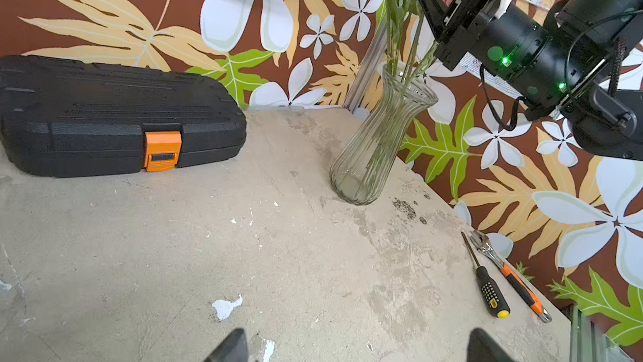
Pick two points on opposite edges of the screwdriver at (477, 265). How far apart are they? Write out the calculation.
True size ≈ 18.0 cm
Edges: (462, 236), (503, 317)
Size in pixels = √((503 − 462)² + (317 − 236)²) = 91 px
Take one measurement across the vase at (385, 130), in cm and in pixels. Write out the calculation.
True size ≈ 21.8 cm
Edges: (348, 201), (413, 79)
Size in pixels = √((413 − 348)² + (201 − 79)²) = 138 px
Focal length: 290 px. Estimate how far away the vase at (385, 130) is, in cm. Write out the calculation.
Depth = focal length × true size ÷ size in pixels = 290 × 21.8 ÷ 138 = 45.8 cm
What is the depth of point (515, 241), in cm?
69.0
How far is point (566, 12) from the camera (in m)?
0.275
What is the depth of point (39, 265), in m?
0.252
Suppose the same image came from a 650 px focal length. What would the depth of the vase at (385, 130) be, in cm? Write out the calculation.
Depth = focal length × true size ÷ size in pixels = 650 × 21.8 ÷ 138 = 102.7 cm
